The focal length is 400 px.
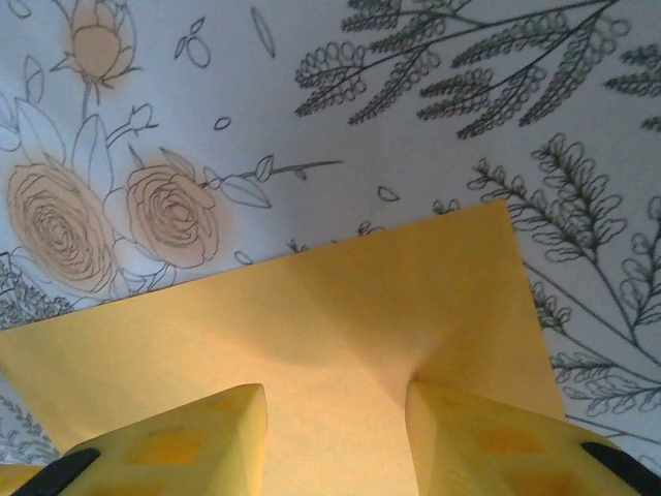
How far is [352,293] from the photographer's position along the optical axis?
8.6cm

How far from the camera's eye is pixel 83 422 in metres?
0.154

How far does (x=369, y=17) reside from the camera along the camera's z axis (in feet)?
0.209

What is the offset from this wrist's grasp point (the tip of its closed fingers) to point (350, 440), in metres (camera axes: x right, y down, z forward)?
(0.003, 0.015, 0.012)

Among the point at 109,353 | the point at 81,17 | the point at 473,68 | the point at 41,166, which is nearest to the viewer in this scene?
the point at 473,68

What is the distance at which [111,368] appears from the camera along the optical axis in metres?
0.132

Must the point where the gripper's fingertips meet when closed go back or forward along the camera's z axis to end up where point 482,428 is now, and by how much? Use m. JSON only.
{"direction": "back", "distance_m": 0.024}

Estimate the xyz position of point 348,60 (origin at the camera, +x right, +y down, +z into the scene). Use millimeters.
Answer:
(3, -31, 67)

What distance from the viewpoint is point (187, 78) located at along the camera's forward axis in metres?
0.079

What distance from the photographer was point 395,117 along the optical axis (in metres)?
0.069

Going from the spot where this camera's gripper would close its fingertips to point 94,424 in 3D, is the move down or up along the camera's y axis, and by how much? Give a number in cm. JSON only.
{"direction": "down", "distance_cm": 3.1}

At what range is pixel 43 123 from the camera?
3.83 inches

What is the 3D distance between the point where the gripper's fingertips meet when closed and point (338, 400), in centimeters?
0.8

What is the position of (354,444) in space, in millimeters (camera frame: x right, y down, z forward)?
(6, 52, 106)

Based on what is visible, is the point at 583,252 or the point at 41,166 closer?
the point at 583,252

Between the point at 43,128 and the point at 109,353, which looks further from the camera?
the point at 109,353

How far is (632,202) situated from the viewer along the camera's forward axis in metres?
0.062

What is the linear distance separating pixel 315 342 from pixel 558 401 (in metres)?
0.052

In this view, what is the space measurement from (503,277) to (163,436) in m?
0.067

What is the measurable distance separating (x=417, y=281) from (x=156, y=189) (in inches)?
2.47

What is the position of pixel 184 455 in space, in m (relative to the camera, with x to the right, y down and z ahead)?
(-0.026, 0.037, 0.071)

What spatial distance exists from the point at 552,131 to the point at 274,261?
5.9cm

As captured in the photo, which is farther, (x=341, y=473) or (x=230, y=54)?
(x=341, y=473)

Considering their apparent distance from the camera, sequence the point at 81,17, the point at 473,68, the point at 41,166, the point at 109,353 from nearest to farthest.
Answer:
the point at 473,68 → the point at 81,17 → the point at 41,166 → the point at 109,353

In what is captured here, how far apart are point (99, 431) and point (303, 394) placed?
0.100 m

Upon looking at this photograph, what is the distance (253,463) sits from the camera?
80 mm

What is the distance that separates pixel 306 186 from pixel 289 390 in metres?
0.056
